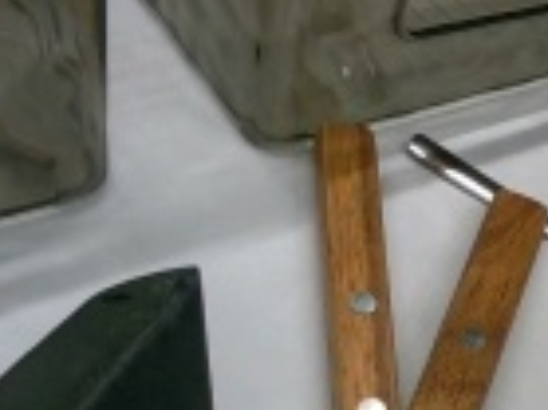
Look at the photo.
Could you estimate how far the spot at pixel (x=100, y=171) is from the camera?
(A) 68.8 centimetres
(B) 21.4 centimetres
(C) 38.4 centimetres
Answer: (B)
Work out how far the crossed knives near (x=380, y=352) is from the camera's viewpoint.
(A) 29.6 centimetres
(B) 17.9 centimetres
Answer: (B)
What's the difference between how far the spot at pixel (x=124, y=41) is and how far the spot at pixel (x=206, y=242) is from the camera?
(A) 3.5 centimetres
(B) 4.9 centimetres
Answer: (B)
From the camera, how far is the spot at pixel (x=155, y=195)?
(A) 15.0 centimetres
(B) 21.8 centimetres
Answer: (B)
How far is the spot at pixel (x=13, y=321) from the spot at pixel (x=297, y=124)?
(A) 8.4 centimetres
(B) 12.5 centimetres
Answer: (A)
